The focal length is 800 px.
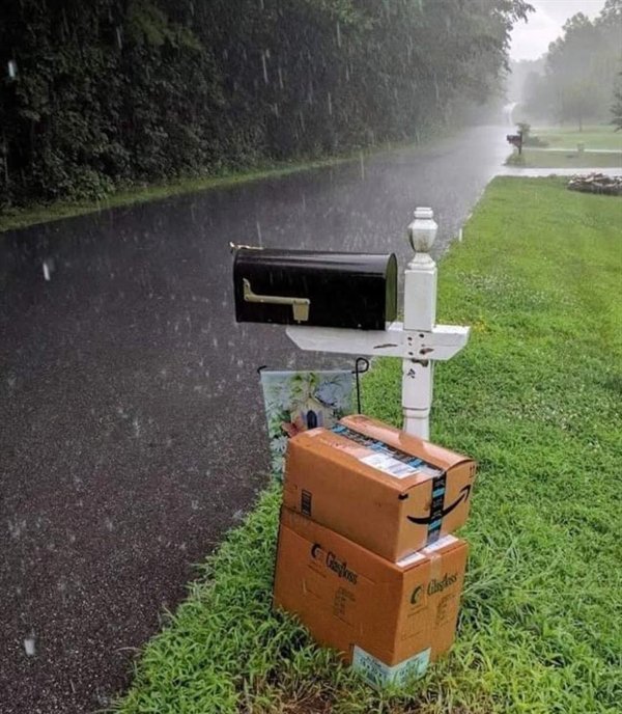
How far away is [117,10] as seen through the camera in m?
15.3

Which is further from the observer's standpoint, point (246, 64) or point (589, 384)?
point (246, 64)

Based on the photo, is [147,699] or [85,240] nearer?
[147,699]

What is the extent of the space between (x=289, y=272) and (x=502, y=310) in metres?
4.80

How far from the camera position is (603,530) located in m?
3.55

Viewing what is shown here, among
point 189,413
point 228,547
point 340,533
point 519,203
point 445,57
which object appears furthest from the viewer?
point 445,57

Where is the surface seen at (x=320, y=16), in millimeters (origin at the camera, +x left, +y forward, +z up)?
(-269, 21812, 9315)

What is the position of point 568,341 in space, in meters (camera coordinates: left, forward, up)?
(-2.07, 6.41, 0.12)

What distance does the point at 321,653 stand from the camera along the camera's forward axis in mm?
2570

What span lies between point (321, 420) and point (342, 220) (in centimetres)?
1032

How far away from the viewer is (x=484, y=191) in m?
18.3

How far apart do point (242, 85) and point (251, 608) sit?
73.4ft

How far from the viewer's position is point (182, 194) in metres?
16.8

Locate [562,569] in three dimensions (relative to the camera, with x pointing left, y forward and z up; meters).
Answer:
(-1.01, 3.19, -0.85)

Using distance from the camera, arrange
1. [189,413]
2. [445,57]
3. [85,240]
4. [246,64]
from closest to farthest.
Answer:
1. [189,413]
2. [85,240]
3. [246,64]
4. [445,57]

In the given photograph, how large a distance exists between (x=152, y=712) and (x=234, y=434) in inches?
87.9

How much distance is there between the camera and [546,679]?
8.46 ft

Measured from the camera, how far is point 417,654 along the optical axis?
2.46 m

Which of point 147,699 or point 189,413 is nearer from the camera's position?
point 147,699

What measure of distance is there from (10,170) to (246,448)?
37.3 feet

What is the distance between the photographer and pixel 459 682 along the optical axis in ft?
8.31

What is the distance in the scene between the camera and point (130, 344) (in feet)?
20.5

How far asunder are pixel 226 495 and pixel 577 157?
109 feet
